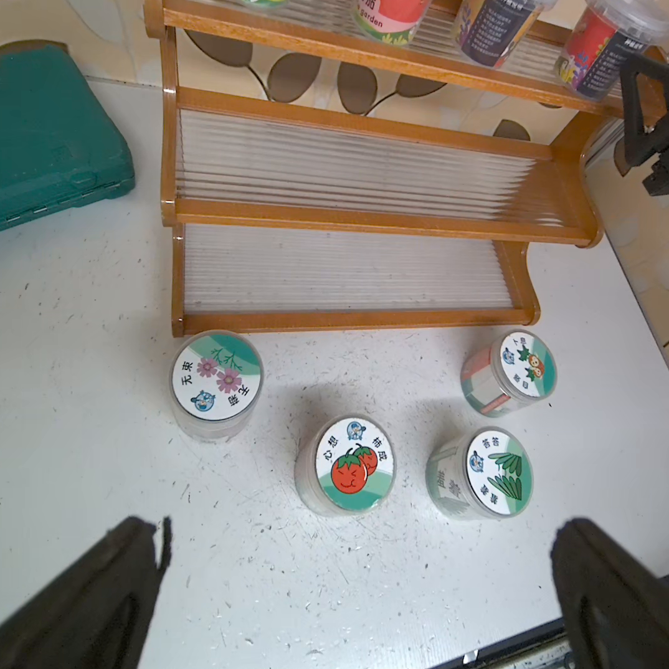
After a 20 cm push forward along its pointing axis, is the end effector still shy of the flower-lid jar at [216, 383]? yes
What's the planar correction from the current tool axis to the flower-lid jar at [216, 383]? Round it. The gripper should go 13 cm left and 14 cm down.
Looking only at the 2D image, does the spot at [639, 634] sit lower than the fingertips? Yes.
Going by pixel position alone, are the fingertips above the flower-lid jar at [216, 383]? No.
